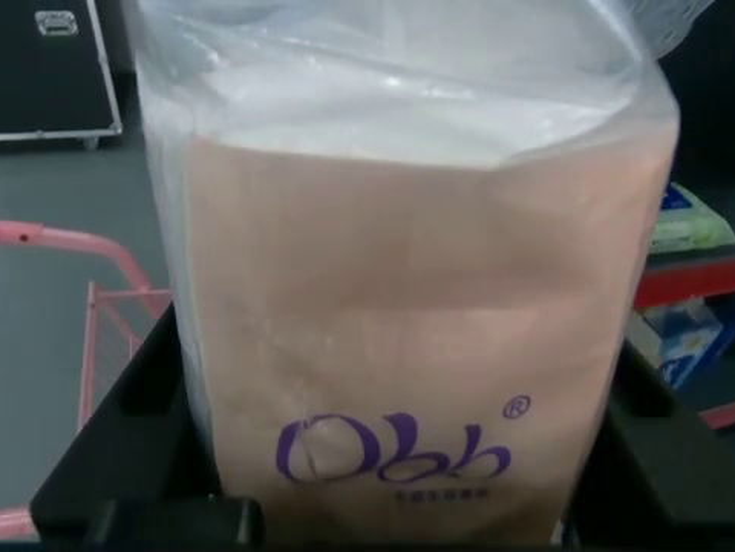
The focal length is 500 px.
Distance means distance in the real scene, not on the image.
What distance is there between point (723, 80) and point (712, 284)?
0.41 meters

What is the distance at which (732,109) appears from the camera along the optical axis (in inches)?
32.75

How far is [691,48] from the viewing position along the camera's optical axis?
2.807ft

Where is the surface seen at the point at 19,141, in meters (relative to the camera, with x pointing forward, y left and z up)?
(2.272, 1.622, 0.625)

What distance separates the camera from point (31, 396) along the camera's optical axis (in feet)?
4.63

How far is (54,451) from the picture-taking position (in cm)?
130.5

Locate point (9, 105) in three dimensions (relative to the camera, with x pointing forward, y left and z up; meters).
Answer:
(2.120, 1.554, 0.743)

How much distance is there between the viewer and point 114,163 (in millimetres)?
2348

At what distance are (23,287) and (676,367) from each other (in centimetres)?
189.2

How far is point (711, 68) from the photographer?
0.84 meters

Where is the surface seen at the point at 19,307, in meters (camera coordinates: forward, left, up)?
(1.619, 1.161, -0.105)

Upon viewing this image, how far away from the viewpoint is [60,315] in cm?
162.6

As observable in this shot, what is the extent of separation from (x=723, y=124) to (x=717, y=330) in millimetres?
339

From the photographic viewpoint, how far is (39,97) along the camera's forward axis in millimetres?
2142

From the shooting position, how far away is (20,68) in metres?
2.06

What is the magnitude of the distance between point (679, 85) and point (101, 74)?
2.16 meters
